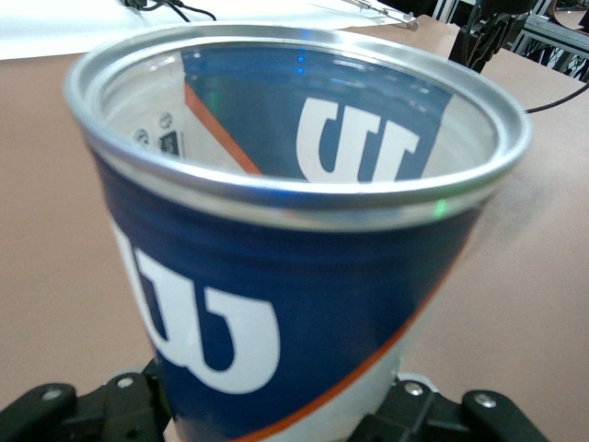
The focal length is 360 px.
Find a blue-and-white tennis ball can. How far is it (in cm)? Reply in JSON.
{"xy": [306, 138], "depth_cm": 12.9}
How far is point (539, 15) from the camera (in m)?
1.346
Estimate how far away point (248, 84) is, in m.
0.120
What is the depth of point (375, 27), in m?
0.859
